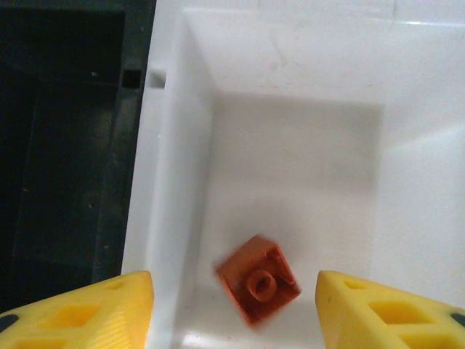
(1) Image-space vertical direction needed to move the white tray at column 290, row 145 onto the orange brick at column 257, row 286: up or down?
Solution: down
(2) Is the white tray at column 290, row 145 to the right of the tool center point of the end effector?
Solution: yep
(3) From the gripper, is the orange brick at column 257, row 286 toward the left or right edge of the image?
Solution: right
